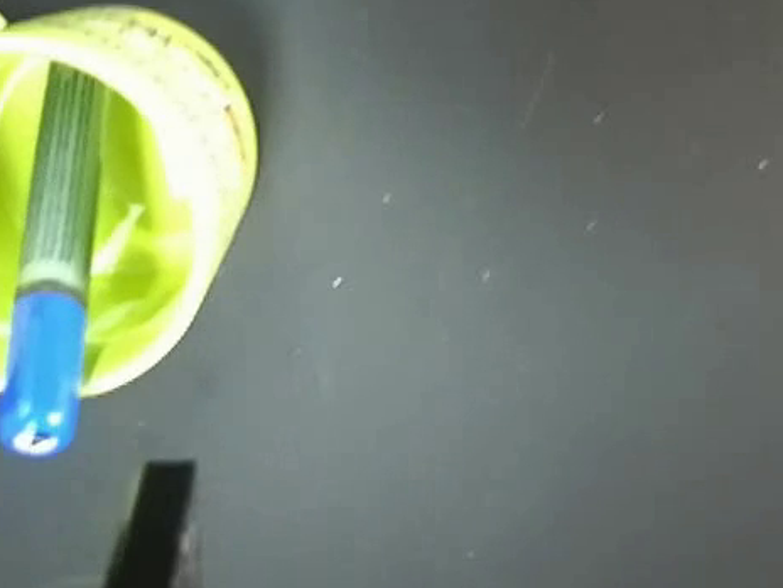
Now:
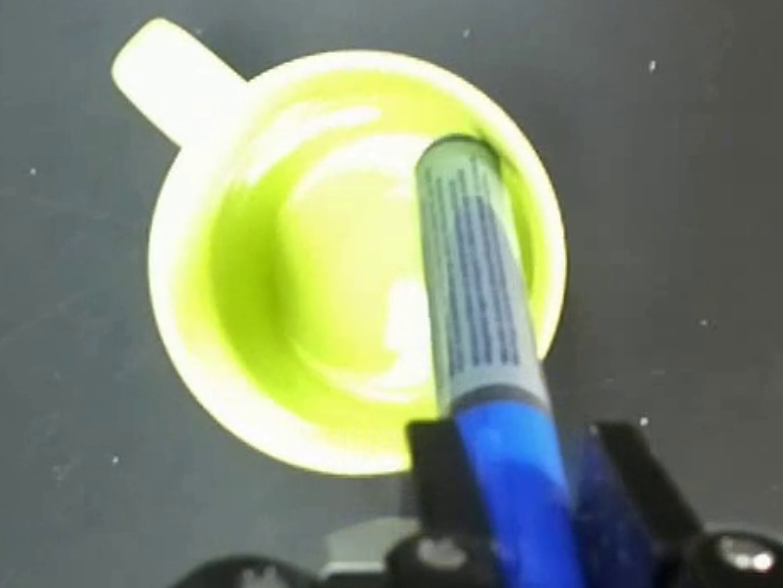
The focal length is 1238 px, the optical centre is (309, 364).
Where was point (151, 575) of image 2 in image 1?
out of view
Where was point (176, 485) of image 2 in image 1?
out of view
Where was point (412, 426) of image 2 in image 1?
moved
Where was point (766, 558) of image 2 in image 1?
on the gripper
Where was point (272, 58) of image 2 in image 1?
out of view
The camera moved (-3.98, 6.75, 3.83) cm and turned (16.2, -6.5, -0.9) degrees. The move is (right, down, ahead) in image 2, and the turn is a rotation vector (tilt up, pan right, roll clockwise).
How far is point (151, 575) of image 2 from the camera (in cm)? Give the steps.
Same point in image 1: out of view, so can't triangulate
Depth ≈ 37.0 cm
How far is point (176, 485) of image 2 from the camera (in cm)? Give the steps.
Same point in image 1: out of view, so can't triangulate
Depth ≈ 36.6 cm
